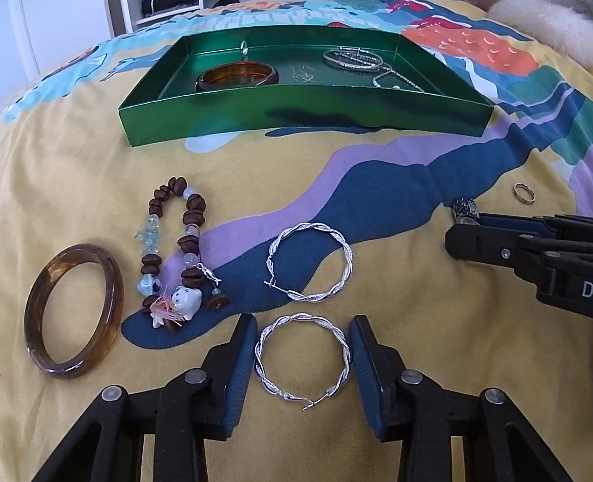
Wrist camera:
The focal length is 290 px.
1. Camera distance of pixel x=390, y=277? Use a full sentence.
The distance between the lens and pixel x=390, y=277 is 12.6 cm.
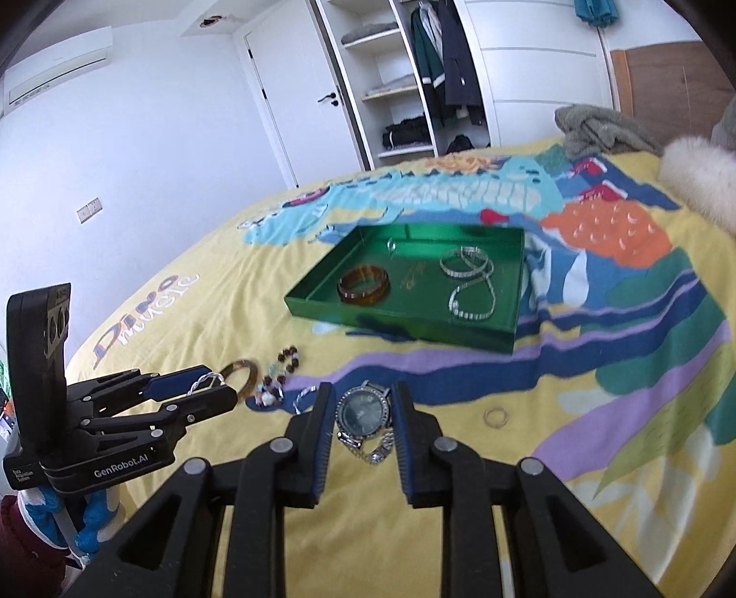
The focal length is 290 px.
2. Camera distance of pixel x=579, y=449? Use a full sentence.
The distance between the lens and pixel x=579, y=449 is 15.8 cm.
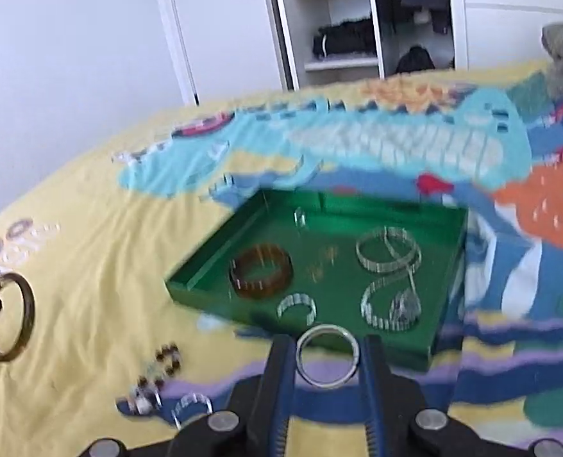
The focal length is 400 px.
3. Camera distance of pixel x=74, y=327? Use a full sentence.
The distance between the lens and pixel x=74, y=327 is 45.7 cm.
